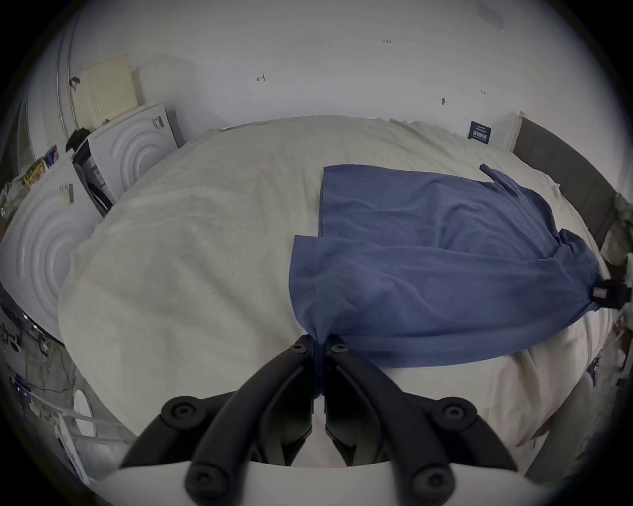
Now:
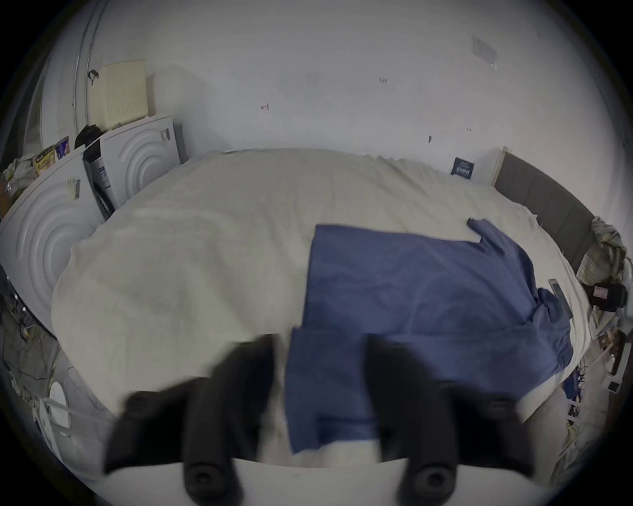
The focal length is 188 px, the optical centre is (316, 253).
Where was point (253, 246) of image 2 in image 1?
[256, 219]
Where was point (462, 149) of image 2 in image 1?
[477, 113]
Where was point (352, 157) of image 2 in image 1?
[361, 121]
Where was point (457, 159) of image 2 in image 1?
[473, 123]
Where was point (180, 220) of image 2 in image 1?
[174, 201]
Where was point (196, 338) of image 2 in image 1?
[192, 341]
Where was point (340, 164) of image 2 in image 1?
[350, 127]
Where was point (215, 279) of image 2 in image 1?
[212, 263]
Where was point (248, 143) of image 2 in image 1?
[246, 117]
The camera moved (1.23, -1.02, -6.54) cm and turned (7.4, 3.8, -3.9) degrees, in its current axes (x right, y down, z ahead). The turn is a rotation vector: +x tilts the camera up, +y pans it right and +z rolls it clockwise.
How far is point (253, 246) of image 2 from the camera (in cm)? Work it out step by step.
Match in image 1: (256, 219)
Lens distortion: small
Corrected for the turn = (256, 219) rotated by (-7.4, -3.8, 3.9) degrees = (245, 239)
Shift in x = 245 - 253 = -8 px, too small to triangulate
Estimated depth: about 32.0 cm
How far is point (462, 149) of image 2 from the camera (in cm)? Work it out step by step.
Match in image 1: (477, 113)
Lens distortion: too large to triangulate
Estimated depth: about 84.2 cm
